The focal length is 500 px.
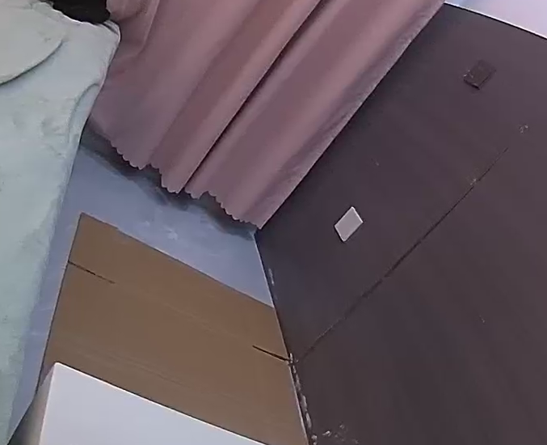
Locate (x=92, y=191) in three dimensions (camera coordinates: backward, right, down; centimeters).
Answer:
(-143.7, -53.8, -10.7)

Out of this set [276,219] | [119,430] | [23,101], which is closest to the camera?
[119,430]

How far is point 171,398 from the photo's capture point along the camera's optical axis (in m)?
0.975

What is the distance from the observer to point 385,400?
105.0 centimetres

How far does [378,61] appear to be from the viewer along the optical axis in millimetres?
1605

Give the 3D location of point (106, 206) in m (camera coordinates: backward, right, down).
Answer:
(-1.412, -0.487, -0.056)

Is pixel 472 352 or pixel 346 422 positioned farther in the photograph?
pixel 346 422

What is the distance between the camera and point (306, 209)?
5.672 feet

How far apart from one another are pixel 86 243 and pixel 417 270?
83.0 centimetres

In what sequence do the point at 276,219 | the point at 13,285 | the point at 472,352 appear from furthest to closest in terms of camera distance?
the point at 276,219, the point at 472,352, the point at 13,285

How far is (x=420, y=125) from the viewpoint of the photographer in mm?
1448

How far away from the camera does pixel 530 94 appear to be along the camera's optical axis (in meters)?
1.142

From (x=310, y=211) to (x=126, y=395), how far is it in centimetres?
141.3

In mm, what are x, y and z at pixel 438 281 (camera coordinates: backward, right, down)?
(-1116, 388, 119)

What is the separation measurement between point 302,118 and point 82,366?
1.086 meters

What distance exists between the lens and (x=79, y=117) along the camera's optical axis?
0.678 m

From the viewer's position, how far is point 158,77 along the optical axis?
1512 mm

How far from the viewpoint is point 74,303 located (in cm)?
100.7

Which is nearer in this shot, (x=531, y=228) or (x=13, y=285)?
(x=13, y=285)

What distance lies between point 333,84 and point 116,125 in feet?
2.370

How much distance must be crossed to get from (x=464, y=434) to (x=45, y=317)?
86.9 centimetres

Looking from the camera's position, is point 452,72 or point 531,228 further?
point 452,72

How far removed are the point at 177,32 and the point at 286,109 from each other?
429 millimetres
